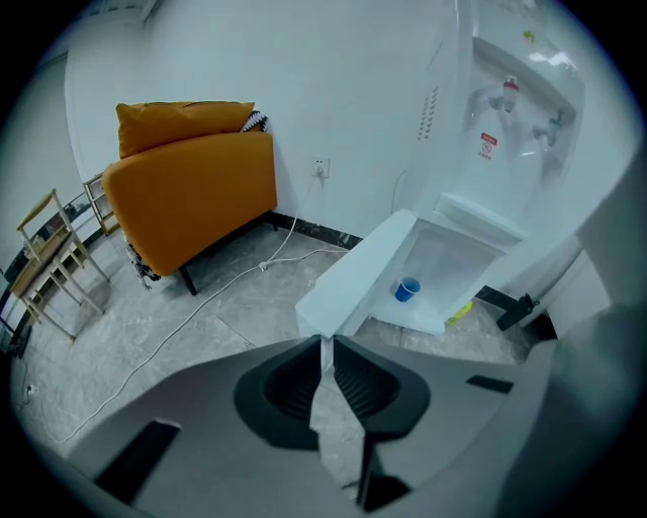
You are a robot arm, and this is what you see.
Say how much deeper pixel 280,141 sits than pixel 411,357. No need to be exact. Something like 0.52 m.
Say how much deeper pixel 310,253 sits than pixel 460,281. No need to be exact. Something like 0.40 m.
Say how much deeper the orange sofa at 191,176 sits than pixel 431,183. No need to be exact. Something like 0.15 m.
